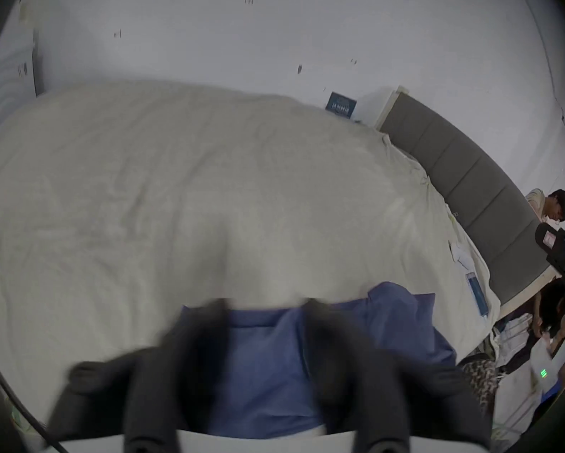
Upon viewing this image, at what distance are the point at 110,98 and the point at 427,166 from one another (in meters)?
1.352

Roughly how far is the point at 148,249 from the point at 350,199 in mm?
430

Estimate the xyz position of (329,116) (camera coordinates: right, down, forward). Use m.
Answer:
(0.242, -0.536, 0.887)

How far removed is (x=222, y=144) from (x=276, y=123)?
0.263 meters

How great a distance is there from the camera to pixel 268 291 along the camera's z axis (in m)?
0.273

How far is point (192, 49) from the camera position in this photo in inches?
25.29

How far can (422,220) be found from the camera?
52.8 centimetres

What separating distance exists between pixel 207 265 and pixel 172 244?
0.059m

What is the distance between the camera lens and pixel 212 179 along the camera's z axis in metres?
0.360

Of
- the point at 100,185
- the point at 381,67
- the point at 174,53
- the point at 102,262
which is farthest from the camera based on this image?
the point at 381,67

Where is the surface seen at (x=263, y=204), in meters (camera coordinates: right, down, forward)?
(-0.034, -0.040, 0.366)

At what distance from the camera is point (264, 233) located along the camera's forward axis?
32.9 cm

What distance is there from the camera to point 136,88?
0.553 m

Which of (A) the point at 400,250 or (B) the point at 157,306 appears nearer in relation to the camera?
(B) the point at 157,306

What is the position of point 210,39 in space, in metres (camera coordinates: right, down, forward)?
(-0.321, -0.872, 0.628)

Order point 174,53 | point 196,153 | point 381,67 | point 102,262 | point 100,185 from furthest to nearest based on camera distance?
point 381,67 → point 174,53 → point 196,153 → point 100,185 → point 102,262

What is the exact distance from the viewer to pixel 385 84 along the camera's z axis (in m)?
0.924

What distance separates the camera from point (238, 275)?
27.2 cm

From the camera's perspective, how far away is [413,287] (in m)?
0.368

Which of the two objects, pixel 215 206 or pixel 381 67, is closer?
pixel 215 206

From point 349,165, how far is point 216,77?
79.9cm

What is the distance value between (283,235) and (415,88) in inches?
55.60

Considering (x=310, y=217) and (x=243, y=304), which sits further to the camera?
(x=310, y=217)
